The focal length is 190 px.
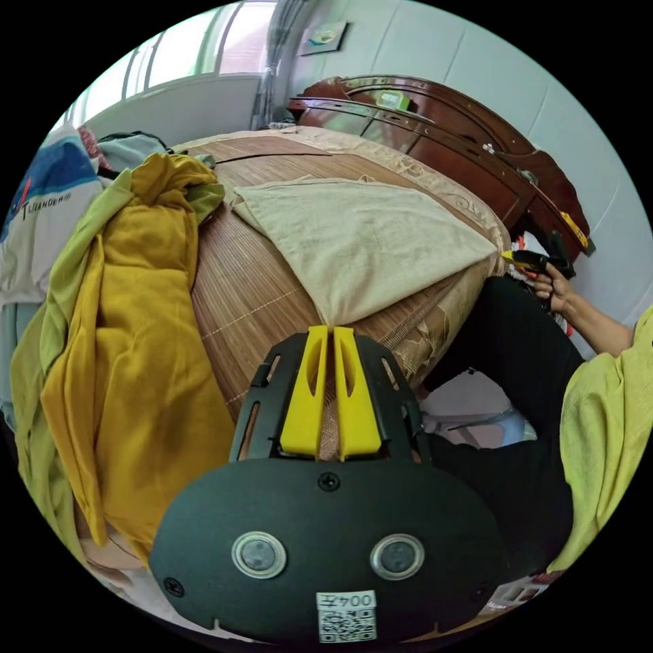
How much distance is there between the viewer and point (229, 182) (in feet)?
1.36

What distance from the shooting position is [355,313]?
23.4 centimetres

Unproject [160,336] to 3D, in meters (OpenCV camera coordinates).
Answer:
(-0.126, 0.004, 0.109)

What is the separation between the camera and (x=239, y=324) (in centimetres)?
21.4

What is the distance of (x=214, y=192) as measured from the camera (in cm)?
31.1

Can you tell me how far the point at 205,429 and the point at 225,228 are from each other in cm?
35.5

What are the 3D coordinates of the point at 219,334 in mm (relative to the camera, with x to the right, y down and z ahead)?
(-129, 3, 202)

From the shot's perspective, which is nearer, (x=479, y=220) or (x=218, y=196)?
(x=218, y=196)

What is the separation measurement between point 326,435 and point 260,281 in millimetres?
214

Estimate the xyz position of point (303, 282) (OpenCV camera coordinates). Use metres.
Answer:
(-0.034, -0.061, 0.236)

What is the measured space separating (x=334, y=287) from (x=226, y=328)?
5.64 inches

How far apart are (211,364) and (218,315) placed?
0.07m

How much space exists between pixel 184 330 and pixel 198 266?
173mm

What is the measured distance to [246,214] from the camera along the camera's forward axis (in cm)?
31.5

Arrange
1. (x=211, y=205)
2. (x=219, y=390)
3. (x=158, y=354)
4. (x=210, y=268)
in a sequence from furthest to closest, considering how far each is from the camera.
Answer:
(x=211, y=205)
(x=210, y=268)
(x=219, y=390)
(x=158, y=354)

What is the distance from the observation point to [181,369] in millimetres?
114

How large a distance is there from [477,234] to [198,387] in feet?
2.98

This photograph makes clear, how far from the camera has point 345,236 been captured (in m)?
0.32

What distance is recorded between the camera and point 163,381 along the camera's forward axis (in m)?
0.10

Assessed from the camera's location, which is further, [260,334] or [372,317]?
[372,317]

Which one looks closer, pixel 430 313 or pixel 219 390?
pixel 219 390

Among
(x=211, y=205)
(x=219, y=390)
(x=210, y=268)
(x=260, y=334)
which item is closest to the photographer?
(x=219, y=390)

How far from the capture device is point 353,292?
9.83 inches
